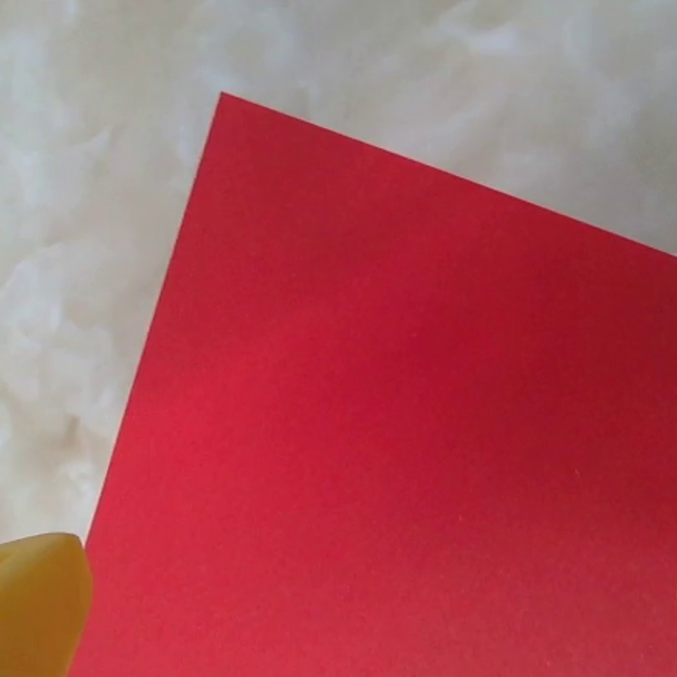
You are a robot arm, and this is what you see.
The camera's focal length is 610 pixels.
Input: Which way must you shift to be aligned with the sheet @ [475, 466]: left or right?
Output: right
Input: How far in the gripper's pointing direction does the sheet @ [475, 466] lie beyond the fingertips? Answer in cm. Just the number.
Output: 3.7
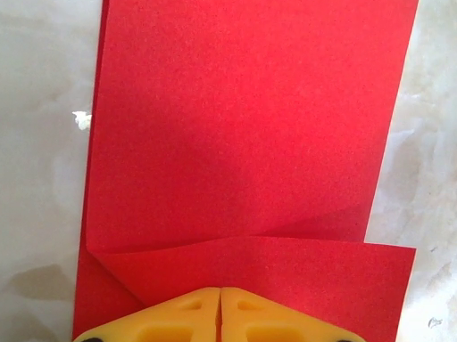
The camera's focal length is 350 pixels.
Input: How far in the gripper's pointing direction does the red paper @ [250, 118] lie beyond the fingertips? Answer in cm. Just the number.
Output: 1.6
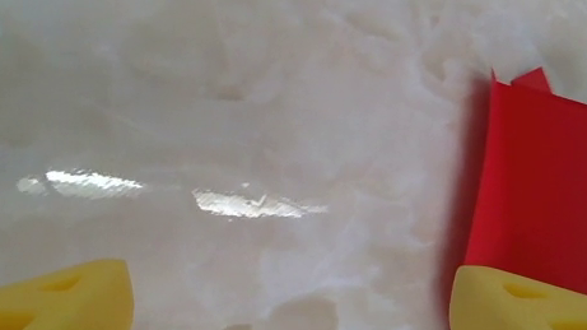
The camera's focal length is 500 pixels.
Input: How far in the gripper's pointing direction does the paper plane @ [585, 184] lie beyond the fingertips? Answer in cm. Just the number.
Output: 9.9
